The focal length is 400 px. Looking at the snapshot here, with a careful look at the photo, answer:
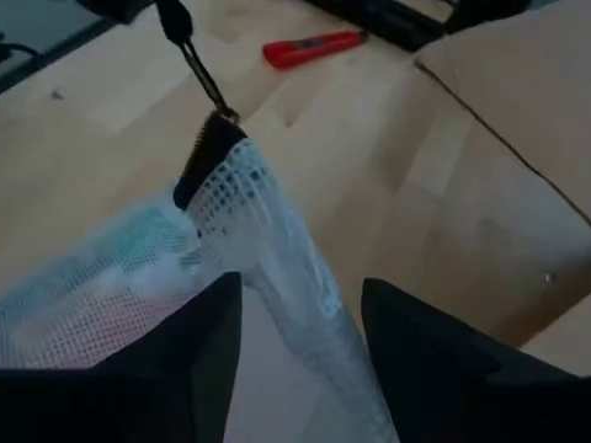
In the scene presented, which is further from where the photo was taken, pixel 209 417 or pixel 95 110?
pixel 95 110

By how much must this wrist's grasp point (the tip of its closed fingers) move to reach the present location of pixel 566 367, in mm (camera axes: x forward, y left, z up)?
(39, -94, -33)

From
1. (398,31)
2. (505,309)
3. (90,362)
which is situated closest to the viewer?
(90,362)

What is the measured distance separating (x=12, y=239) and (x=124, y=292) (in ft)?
0.32

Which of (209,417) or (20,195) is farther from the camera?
(20,195)

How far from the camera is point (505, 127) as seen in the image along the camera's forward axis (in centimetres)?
22.7

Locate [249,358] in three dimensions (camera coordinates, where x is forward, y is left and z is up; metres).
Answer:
(0.291, 0.034, -0.101)

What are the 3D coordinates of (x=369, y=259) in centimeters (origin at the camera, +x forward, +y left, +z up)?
(36.9, -6.7, -3.4)

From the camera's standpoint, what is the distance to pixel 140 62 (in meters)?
0.44

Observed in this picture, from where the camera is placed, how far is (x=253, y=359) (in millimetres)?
291

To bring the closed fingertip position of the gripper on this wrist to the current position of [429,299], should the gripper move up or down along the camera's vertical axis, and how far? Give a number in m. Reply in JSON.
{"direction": "down", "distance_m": 0.050}

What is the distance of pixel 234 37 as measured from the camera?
0.51 m

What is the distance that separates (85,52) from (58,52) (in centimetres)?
2.7

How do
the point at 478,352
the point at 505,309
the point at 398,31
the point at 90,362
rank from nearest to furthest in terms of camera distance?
the point at 478,352 → the point at 90,362 → the point at 505,309 → the point at 398,31

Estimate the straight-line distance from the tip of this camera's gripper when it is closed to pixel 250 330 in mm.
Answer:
206

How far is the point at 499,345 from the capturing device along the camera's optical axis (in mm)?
71

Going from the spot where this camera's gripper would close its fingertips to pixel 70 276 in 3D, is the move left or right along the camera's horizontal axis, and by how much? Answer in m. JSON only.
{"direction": "left", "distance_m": 0.172}

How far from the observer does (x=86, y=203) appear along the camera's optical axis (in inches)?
12.76

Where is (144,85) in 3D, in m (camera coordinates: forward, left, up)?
(0.418, 0.163, 0.146)

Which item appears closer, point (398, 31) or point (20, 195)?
point (20, 195)

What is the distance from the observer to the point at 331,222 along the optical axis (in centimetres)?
38.0

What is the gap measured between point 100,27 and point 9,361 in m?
0.38

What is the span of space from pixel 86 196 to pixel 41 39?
0.727 ft

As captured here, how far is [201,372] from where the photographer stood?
63 millimetres

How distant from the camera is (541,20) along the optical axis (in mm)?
281

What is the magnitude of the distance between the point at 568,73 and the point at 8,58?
46.8cm

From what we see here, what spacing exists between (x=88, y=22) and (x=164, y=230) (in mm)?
304
